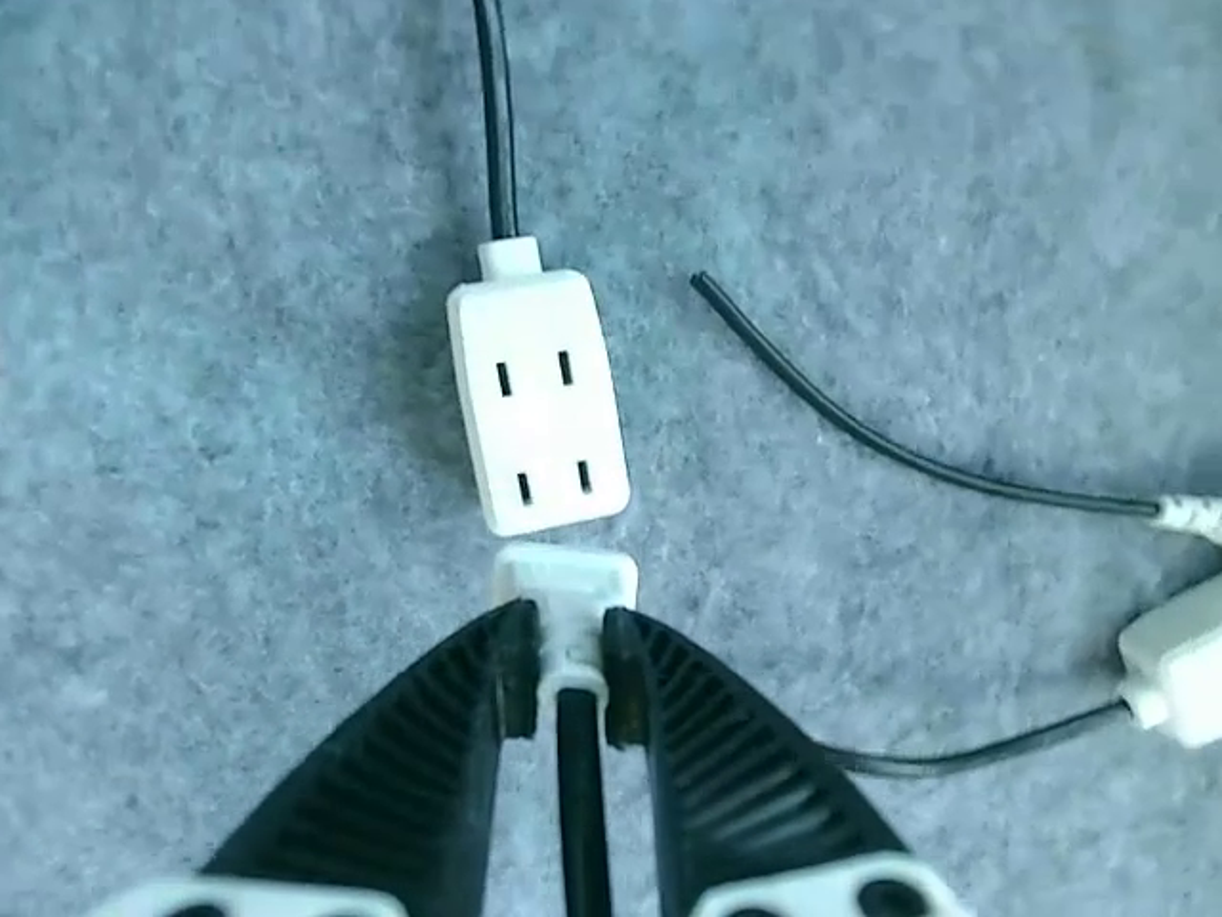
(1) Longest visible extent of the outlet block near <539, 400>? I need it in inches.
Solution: 2.2
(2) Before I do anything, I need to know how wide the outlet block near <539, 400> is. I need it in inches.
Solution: 1.2
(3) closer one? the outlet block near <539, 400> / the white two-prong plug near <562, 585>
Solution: white two-prong plug
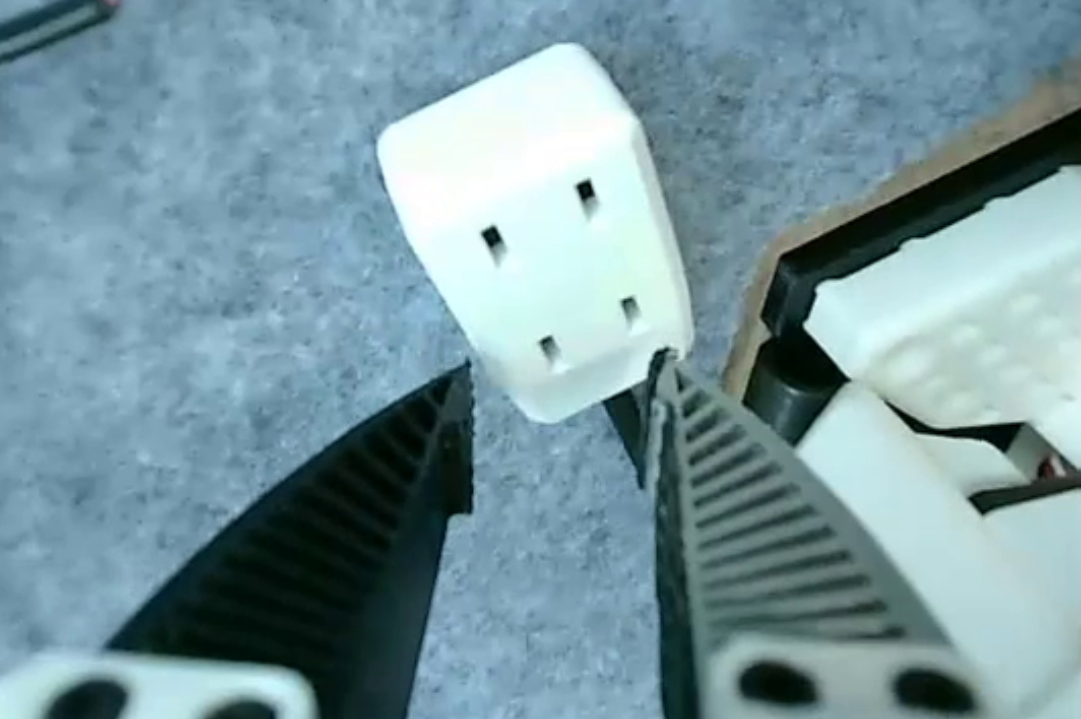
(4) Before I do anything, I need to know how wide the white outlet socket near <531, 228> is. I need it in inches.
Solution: 1.2
